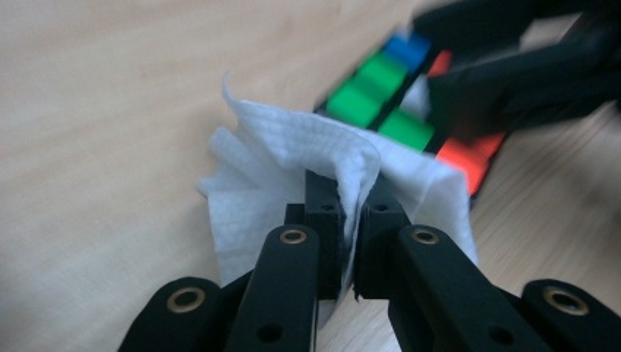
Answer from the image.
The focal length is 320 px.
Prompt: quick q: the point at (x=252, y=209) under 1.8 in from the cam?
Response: No

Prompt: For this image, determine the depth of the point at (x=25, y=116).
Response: Depth: 5.6 in.

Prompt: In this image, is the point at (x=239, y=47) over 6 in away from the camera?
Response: Yes

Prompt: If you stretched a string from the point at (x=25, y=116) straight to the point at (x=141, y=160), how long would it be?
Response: About 2.2 in apart.

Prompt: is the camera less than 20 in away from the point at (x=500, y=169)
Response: Yes

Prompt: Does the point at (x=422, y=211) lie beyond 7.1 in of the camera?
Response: No

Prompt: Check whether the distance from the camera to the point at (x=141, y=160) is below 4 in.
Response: No

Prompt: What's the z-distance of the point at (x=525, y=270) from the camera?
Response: Around 5.7 in.

